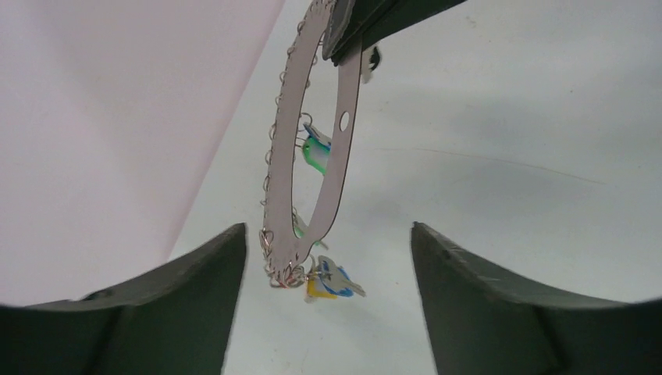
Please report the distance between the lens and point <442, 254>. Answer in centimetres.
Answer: 10.7cm.
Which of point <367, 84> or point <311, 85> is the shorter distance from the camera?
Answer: That's point <367, 84>.
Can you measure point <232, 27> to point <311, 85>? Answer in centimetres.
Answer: My estimate is 22.2cm.
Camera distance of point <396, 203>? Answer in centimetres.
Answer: Point <396, 203> sits about 39.7cm away.
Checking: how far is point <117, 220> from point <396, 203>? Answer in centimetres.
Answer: Approximately 49.0cm.
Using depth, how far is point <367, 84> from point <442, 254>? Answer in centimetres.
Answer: Straight line: 41.3cm.
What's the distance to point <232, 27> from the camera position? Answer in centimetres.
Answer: Roughly 63.8cm from the viewpoint.
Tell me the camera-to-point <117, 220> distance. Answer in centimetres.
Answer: Close to 58.3cm.
